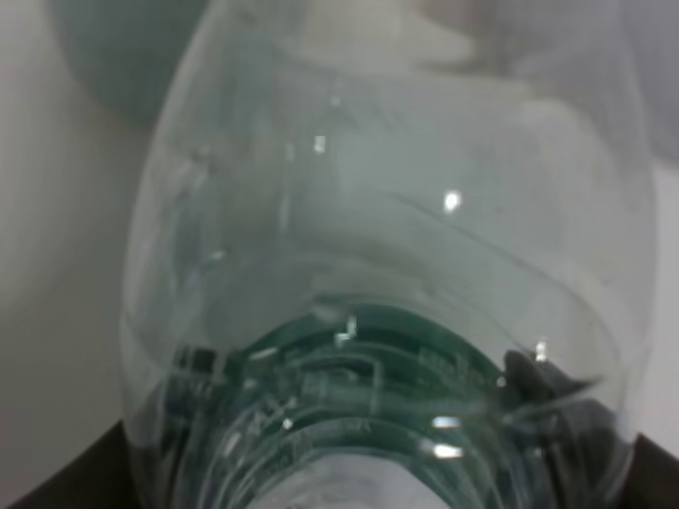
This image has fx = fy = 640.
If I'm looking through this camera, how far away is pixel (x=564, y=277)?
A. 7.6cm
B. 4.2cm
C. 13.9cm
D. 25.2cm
D
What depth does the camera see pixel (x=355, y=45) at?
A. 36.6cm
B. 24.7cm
B
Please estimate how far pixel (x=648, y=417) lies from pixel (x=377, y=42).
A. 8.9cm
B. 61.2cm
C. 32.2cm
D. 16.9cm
D
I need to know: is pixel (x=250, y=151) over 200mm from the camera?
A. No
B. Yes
B
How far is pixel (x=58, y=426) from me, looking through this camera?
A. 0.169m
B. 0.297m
A
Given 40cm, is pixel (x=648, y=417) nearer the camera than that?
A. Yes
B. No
A
